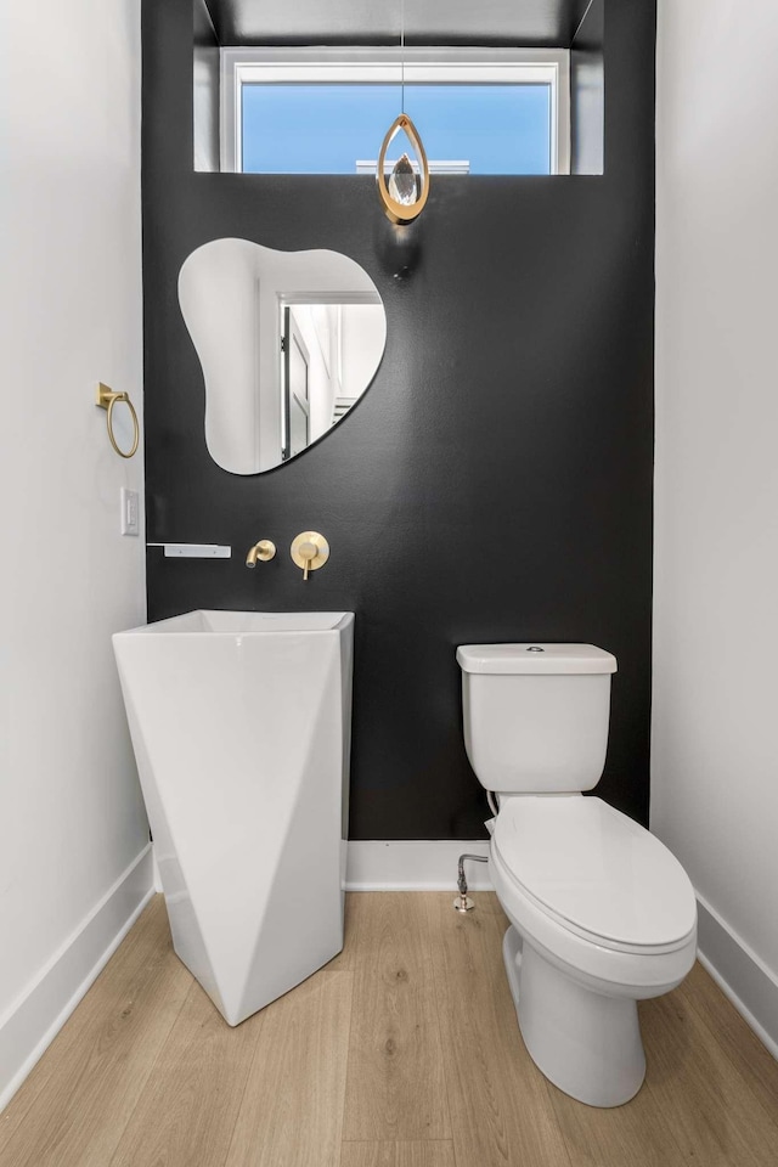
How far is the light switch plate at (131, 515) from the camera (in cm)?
157.7
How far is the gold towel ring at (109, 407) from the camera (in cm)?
140.0
